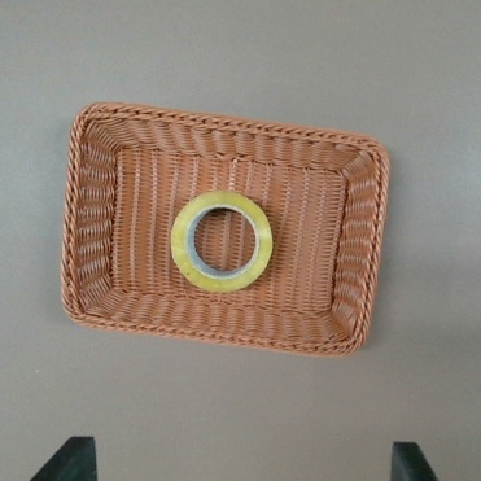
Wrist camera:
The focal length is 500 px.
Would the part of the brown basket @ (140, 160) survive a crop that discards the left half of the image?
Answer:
no
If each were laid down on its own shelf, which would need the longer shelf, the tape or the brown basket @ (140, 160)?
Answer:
the brown basket
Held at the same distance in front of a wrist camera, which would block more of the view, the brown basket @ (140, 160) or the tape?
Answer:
the brown basket
